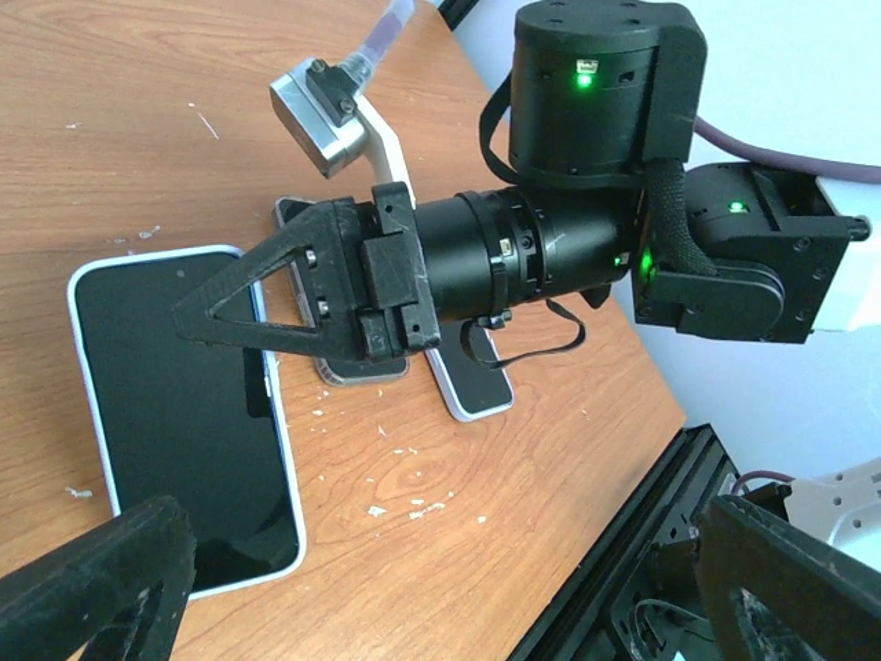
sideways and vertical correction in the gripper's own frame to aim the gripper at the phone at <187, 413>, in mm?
Left by 108 millimeters / down by 56 millimeters
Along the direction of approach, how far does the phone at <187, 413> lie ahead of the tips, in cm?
12 centimeters
